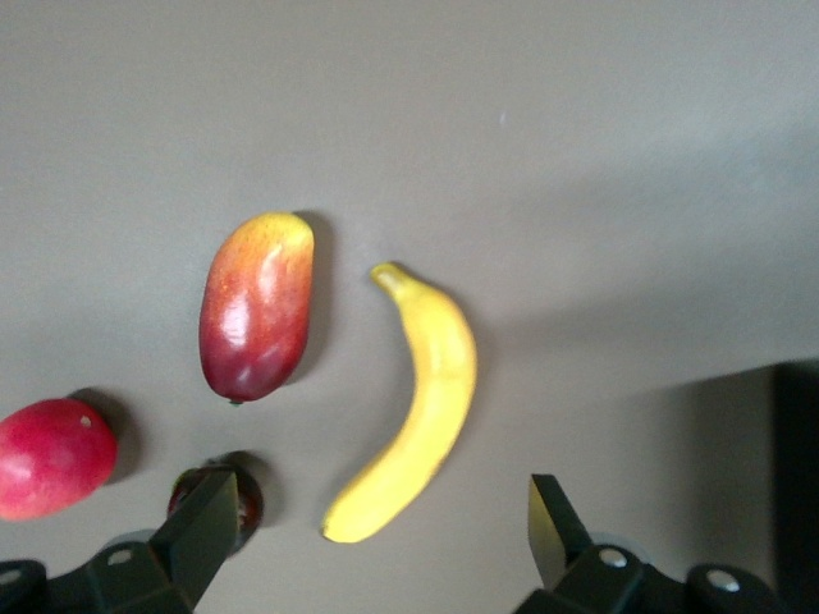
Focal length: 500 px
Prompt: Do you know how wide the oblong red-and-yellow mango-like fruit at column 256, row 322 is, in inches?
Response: I'd estimate 2.5 inches.

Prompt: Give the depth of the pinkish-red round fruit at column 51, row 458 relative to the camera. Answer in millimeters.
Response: It's 311 millimeters away.

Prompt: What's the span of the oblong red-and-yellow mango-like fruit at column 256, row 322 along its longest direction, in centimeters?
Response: It's 11.5 centimeters long.

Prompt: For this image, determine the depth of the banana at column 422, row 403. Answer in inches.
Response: Maybe 11.9 inches.

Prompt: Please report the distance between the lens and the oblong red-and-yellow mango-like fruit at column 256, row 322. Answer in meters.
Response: The camera is 0.286 meters from the oblong red-and-yellow mango-like fruit at column 256, row 322.

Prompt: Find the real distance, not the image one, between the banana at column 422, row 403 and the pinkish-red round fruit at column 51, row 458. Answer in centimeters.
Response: 23.8 centimeters

